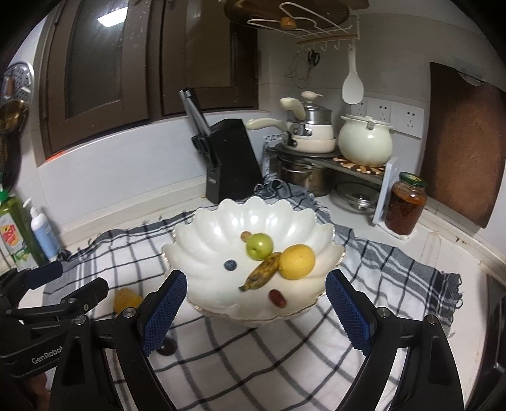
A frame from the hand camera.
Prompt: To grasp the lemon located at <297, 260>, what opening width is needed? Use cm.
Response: 5.5 centimeters

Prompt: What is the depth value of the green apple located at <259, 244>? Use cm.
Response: 32.4 centimeters

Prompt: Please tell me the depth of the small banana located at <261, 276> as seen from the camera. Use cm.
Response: 28.1 centimeters

